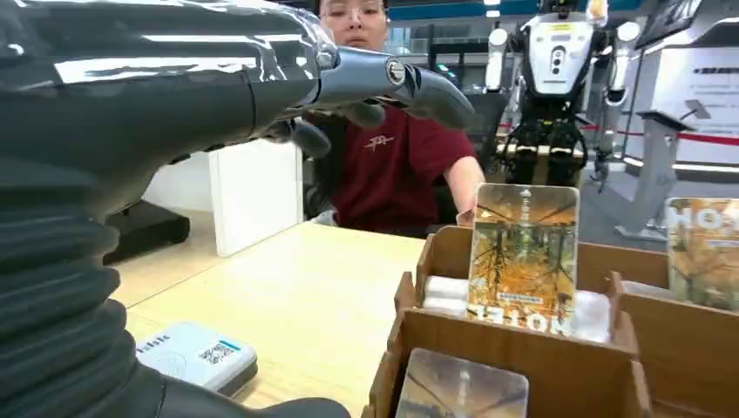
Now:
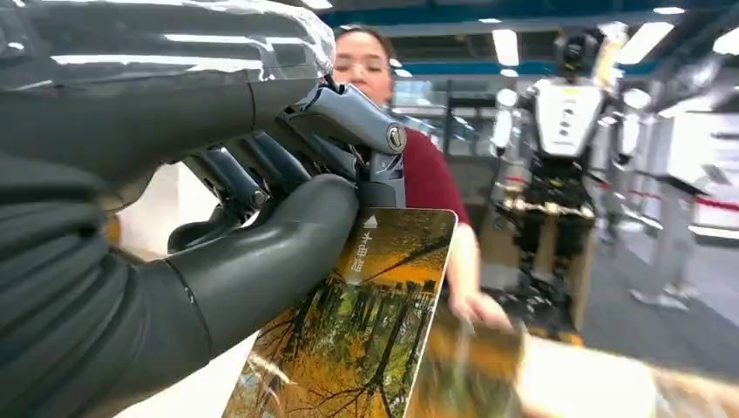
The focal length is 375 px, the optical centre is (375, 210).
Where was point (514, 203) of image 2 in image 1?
[506, 146]
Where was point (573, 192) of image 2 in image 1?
[564, 130]
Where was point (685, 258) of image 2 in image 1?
[667, 193]
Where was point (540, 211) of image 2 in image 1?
[531, 152]
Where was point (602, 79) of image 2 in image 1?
[595, 12]
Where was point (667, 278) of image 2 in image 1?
[650, 213]
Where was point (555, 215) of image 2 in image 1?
[546, 155]
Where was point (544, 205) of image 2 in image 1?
[535, 146]
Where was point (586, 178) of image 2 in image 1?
[576, 116]
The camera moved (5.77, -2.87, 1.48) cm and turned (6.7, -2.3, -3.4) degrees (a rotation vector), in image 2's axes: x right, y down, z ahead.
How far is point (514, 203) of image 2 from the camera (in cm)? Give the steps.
In image 1: (506, 146)
Lens distortion: small
With the camera's turn undone = (506, 146) rotated by (-6.7, 2.3, 3.4) degrees = (524, 198)
Parallax in x = 524 - 514 = 10 px
Pixels from centre = 524 - 375 = 149 px
Depth = (focal length * move right - pixels from centre * move ahead) / parallax = (375 * 5.77 - 149 * 1.48) / 10 = (2163.75 - 220.52) / 10 = 1943.23 / 10 = 194.3 cm
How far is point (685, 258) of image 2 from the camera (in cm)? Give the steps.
In image 1: (667, 193)
Lens distortion: small
With the camera's turn undone = (667, 193) rotated by (-6.7, 2.3, 3.4) degrees = (693, 256)
Parallax in x = 693 - 685 = 8 px, too small to triangulate
Depth by eye: about 241.5 cm
